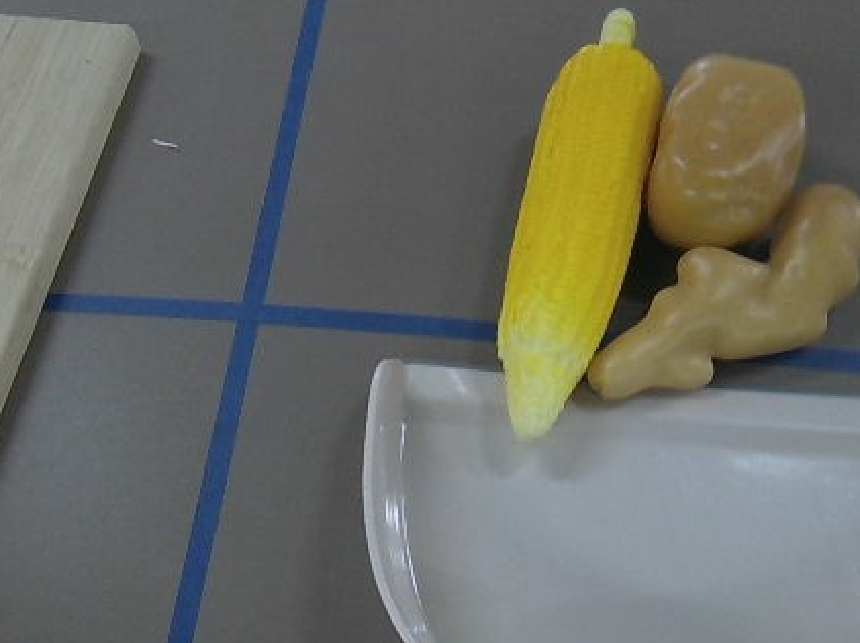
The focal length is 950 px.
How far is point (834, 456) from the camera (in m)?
0.365
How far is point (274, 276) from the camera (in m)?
0.431
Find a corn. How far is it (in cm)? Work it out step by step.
Position in the image: (579, 219)
Endpoints: (519, 212), (634, 238)
Size in pixels = sqrt((634 - 519)^2 + (238 - 212)^2) = 118 px
Physical size ≈ 4.7 cm
Distance = focal length * physical size / size in pixels = 950 * 4.7 / 118 = 37.8 cm
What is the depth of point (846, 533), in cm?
35.3
